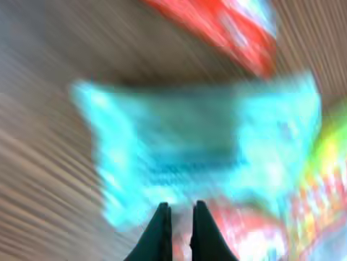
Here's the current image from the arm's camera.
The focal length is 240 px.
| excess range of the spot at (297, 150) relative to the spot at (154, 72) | 0.03 m. |
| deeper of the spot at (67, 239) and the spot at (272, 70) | The spot at (67, 239). |
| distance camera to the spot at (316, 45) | 0.14 m. |
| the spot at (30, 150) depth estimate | 0.14 m. |
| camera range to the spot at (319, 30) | 0.14 m. |
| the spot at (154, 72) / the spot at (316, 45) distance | 0.10 m. |
